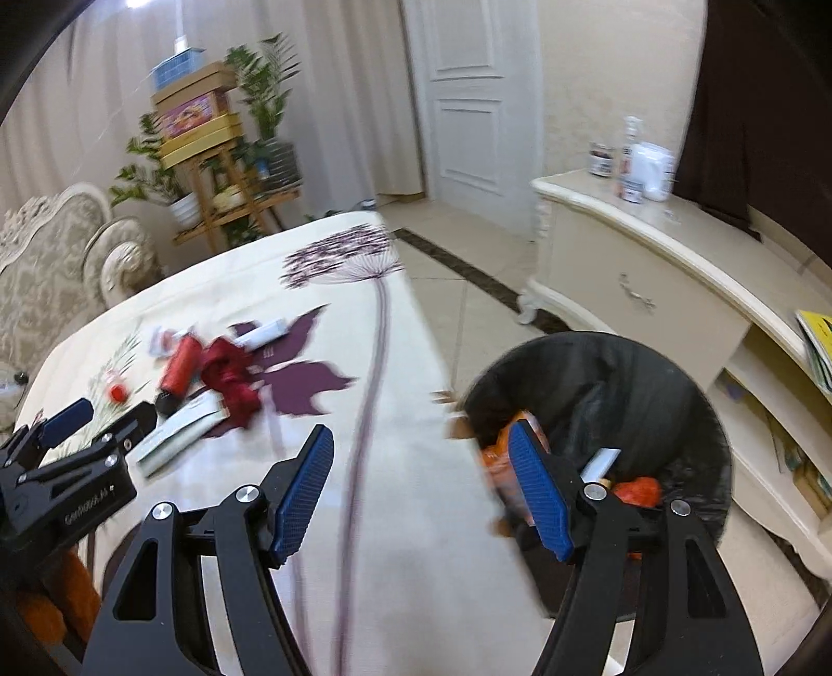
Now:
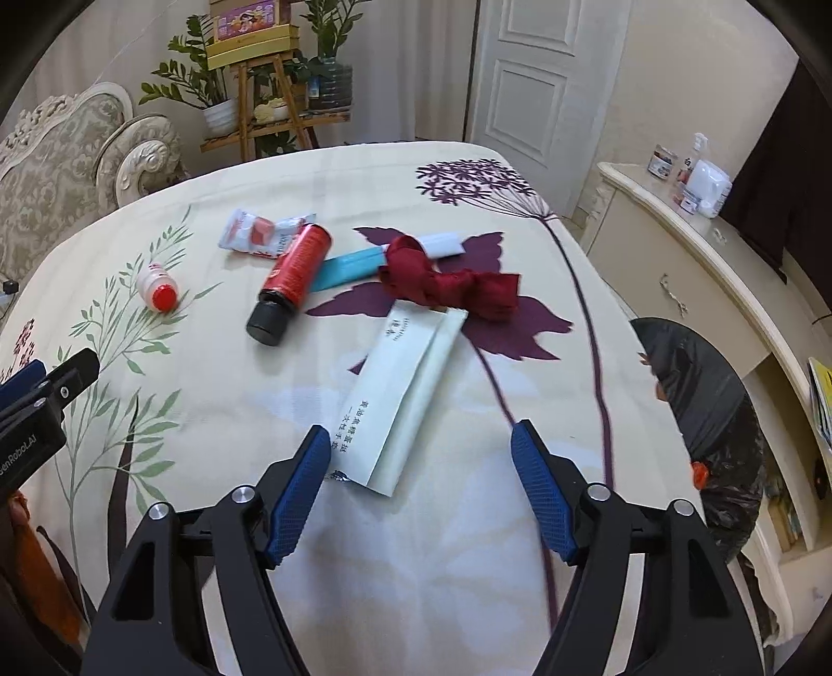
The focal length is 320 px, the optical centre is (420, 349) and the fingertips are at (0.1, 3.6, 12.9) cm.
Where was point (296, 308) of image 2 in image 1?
[181, 395]
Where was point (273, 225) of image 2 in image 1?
[174, 335]
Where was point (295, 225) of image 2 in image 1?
[185, 334]
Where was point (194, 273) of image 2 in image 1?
[138, 373]
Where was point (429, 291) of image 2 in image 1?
[230, 378]
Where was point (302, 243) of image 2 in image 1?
[180, 351]
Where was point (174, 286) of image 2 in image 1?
[122, 386]
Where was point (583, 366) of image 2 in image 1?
[351, 418]
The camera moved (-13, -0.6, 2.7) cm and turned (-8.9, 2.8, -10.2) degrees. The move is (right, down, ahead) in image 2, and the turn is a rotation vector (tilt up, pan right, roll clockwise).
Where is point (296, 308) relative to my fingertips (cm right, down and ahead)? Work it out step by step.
Match in image 1: (181, 395)
Lens distortion: too large to triangulate
Estimated depth ≈ 15.2 cm
Right of the camera ≈ -6.2 cm
Down from the camera ≈ -2.1 cm
From the fingertips = (right, down, depth) − fingertips = (-6.2, -2.1, 15.2) − (0.1, 3.6, 12.9) = (-6.3, -5.7, 2.3) cm
If I closed now, would that point be between the fingertips? no
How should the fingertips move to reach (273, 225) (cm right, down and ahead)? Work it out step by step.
Match in image 1: (174, 335)
Lens distortion: too large to triangulate
Estimated depth ≈ 17.7 cm
Right of the camera ≈ -9.3 cm
Down from the camera ≈ -7.9 cm
From the fingertips = (right, down, depth) − fingertips = (-9.3, -7.9, 17.7) − (0.1, 3.6, 12.9) = (-9.4, -11.5, 4.8) cm
If I closed now, would that point be between the fingertips? no
